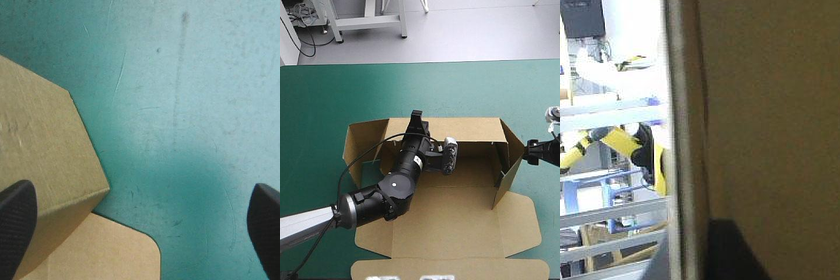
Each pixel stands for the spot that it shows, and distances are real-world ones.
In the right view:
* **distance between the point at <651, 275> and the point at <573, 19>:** 5.18 m.
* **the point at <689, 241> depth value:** 0.10 m.
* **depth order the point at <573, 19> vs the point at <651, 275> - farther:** The point at <573, 19>.
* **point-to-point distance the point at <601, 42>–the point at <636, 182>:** 1.50 m.
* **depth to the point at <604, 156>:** 4.87 m.
